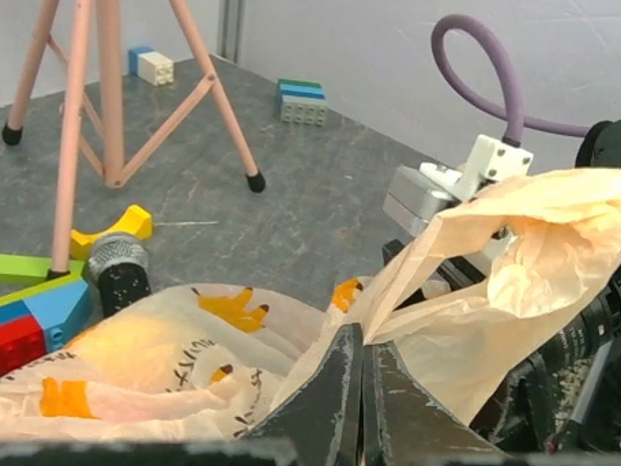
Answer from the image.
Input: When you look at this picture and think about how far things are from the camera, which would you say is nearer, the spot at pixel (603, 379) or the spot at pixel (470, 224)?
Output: The spot at pixel (470, 224) sits closer.
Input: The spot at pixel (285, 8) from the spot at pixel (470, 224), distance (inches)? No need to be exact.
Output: About 35 in apart.
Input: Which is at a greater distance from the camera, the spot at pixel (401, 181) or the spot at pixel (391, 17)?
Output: The spot at pixel (391, 17) sits farther back.
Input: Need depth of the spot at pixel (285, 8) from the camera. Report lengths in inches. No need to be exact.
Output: I'd estimate 37 in.
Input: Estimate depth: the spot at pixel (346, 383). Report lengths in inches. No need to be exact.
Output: I'd estimate 4 in.
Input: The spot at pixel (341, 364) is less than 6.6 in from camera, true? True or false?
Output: True
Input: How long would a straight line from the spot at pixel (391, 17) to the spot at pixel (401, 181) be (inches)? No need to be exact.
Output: They're about 25 in apart.
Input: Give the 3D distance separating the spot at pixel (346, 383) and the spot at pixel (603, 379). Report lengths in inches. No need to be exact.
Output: Roughly 19 in.
